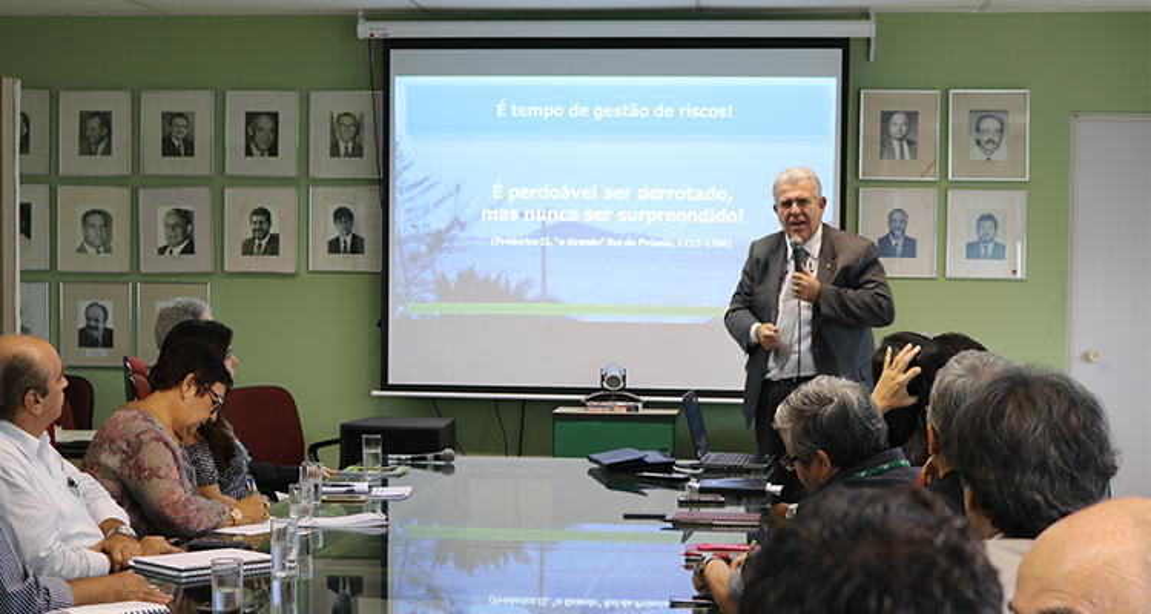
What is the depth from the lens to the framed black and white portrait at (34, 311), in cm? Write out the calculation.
Edge pixels: (34, 282), (34, 336)
Real size parallel to the image plane: about 33.8 cm
Size in the image = 336 - 282 = 54 px
Focal length: about 970 px
Distance from the camera = focal length * real size / size in the image = 970 * 33.8 / 54 = 607.1 cm
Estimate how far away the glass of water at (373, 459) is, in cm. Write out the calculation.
Edge pixels: (371, 434), (373, 484)
Real size parallel to the image plane: about 18.1 cm
Size in the image = sqrt((373 - 371)^2 + (484 - 434)^2) = 50 px
Distance from the camera = focal length * real size / size in the image = 970 * 18.1 / 50 = 351.1 cm
